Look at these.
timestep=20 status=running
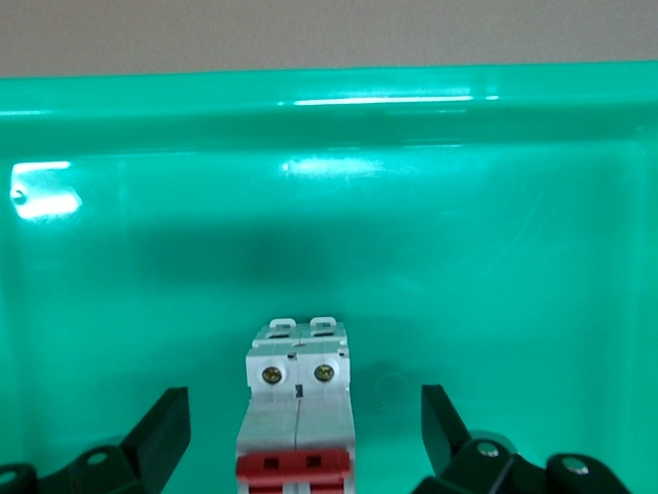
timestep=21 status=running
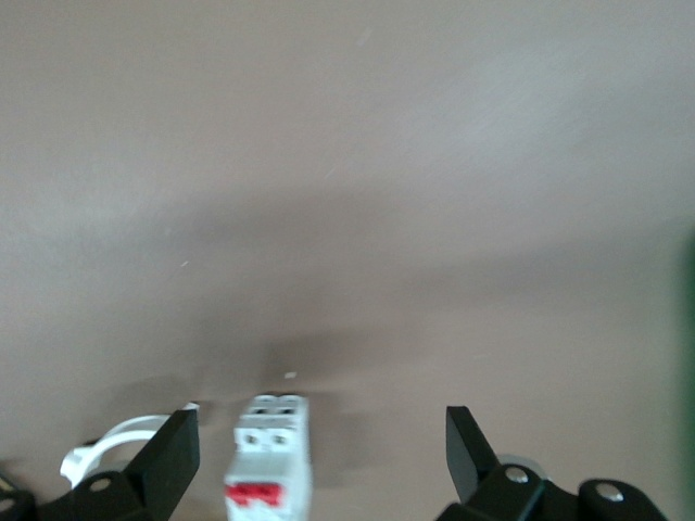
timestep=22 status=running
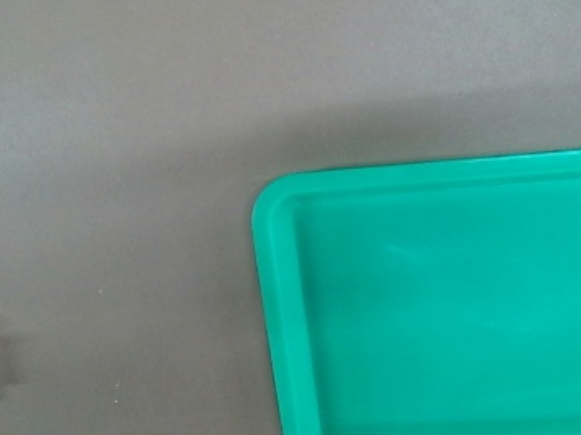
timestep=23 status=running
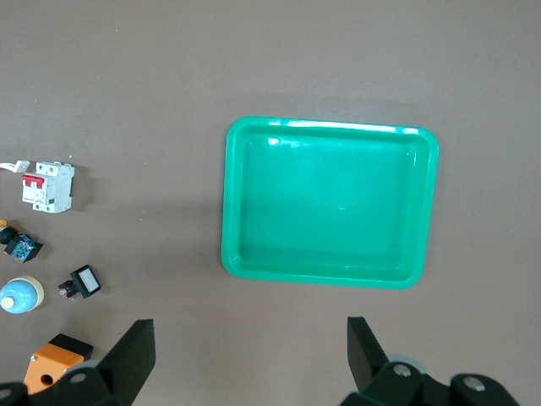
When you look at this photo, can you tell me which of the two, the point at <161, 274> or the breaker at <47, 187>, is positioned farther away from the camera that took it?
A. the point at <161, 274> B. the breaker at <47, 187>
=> A. the point at <161, 274>
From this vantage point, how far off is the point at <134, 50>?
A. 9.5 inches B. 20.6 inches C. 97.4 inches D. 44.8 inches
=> B. 20.6 inches
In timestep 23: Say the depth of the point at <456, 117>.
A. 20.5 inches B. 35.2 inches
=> A. 20.5 inches
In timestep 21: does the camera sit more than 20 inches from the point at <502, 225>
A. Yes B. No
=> B. No
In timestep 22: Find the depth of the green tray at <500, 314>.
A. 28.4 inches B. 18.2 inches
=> B. 18.2 inches
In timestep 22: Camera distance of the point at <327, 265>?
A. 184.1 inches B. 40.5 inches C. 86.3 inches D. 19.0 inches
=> D. 19.0 inches
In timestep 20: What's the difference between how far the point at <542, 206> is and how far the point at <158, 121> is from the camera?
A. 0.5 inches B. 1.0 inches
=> B. 1.0 inches
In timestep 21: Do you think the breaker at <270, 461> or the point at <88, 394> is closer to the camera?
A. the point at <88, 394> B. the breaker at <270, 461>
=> B. the breaker at <270, 461>
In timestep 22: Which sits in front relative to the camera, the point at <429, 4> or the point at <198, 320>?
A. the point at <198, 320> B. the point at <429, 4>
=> B. the point at <429, 4>
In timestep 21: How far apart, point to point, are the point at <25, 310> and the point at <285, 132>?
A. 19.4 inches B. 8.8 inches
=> B. 8.8 inches
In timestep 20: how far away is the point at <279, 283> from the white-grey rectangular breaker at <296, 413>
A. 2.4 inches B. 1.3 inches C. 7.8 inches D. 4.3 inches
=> A. 2.4 inches
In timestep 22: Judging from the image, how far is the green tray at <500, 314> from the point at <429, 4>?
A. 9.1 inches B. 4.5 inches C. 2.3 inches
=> A. 9.1 inches
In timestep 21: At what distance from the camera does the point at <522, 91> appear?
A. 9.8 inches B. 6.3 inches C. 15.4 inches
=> A. 9.8 inches
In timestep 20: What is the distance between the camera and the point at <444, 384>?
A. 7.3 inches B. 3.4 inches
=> A. 7.3 inches
